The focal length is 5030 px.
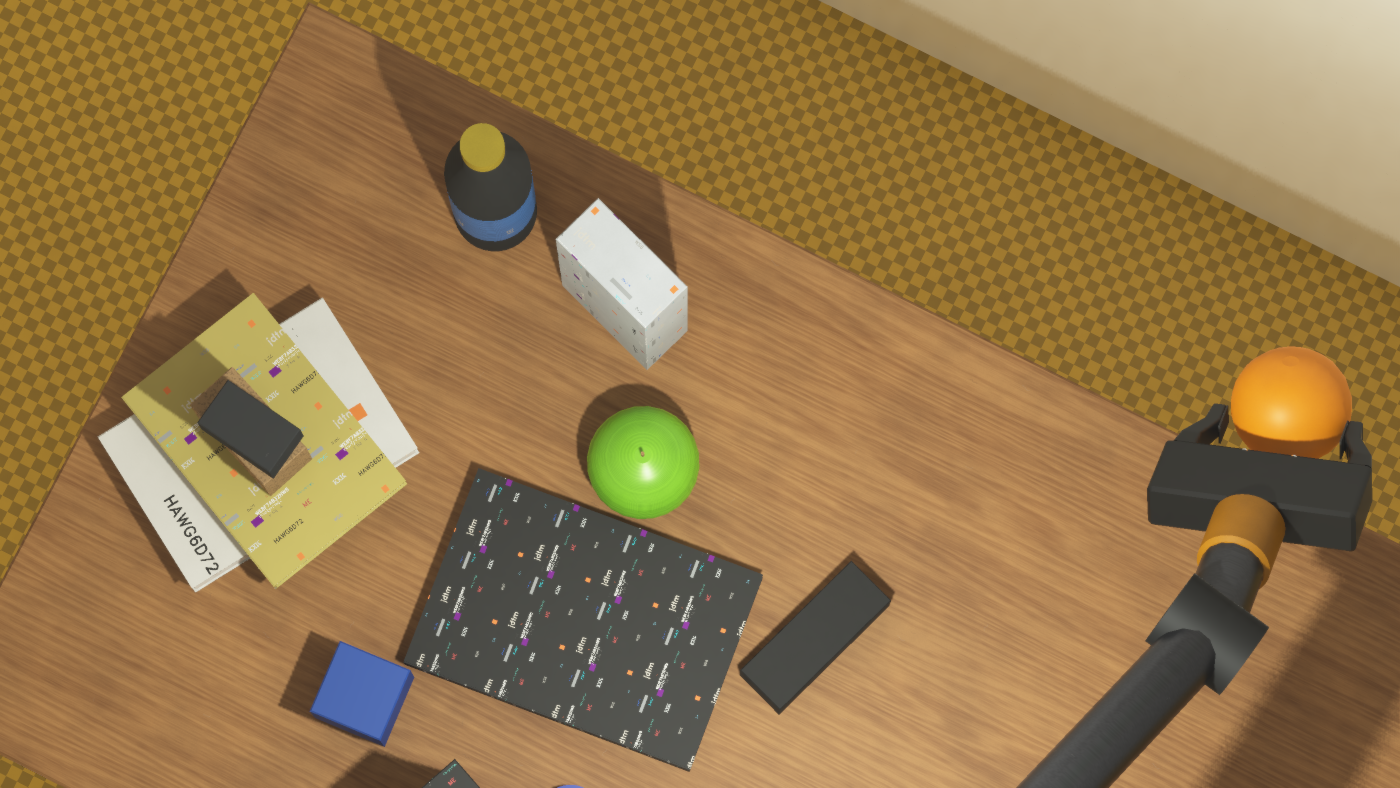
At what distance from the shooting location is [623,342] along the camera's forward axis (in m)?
3.568

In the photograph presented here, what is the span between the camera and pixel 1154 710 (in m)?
3.206

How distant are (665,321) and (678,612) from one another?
218mm

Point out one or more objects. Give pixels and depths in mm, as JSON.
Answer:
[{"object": "book", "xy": [298, 397], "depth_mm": 3540}, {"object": "bottle", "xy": [490, 188], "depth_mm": 3431}]

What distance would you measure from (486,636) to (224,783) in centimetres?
21.2

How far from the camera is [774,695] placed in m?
3.512

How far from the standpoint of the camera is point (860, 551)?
3565 mm

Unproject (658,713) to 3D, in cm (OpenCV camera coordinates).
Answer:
(-2.9, 22.4, 352.8)

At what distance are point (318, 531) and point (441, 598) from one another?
9.9cm

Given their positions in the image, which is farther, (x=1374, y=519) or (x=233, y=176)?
(x=1374, y=519)

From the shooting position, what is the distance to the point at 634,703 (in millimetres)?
3529

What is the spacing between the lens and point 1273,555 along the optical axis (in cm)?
332.7

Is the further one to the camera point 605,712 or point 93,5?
point 93,5

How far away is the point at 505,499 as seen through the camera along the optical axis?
11.651 feet

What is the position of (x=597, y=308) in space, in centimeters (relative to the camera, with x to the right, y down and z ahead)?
(-7.2, -6.0, 353.4)

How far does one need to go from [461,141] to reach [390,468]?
278 mm

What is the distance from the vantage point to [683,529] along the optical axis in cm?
356.8
